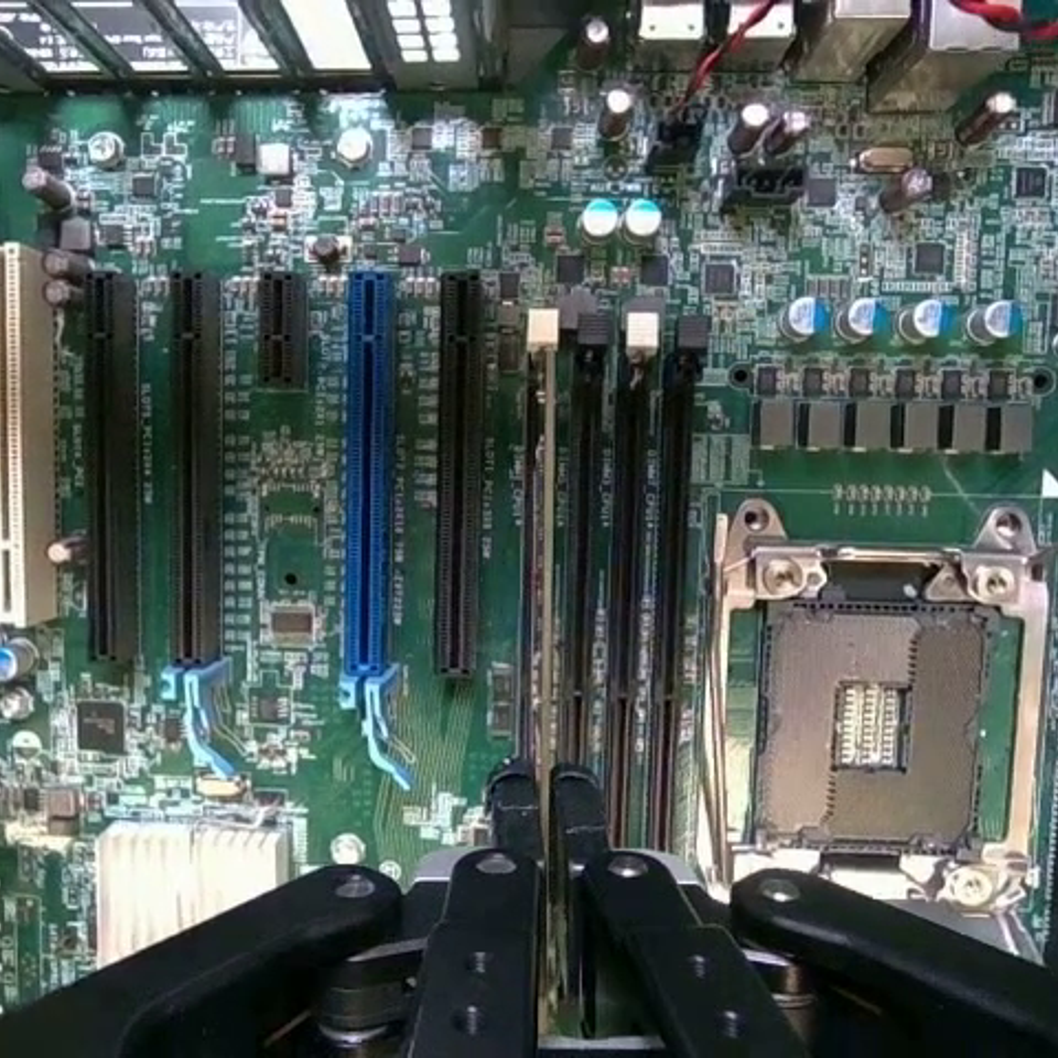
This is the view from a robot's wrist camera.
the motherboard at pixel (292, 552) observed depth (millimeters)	205
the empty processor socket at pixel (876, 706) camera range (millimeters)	198
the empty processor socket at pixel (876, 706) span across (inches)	1.9
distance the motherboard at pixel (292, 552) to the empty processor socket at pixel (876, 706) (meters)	0.140
